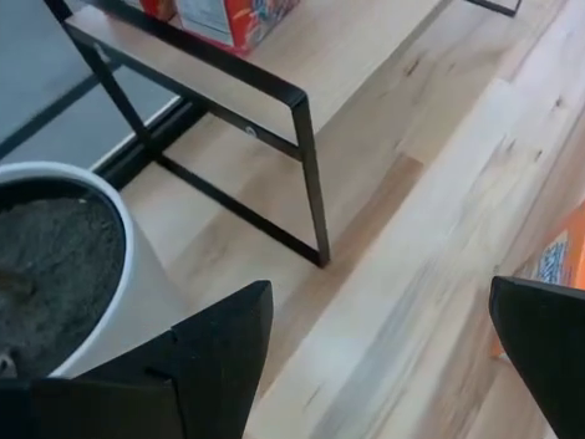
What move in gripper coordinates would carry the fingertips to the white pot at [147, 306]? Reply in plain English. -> The fingertips will meet the white pot at [147, 306] after a gripper-frame move of 11.1 cm to the left, 5.3 cm down and 8.3 cm forward.
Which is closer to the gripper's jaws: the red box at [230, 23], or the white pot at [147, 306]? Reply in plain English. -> From the fingertips, the nearer of the red box at [230, 23] and the white pot is the white pot.
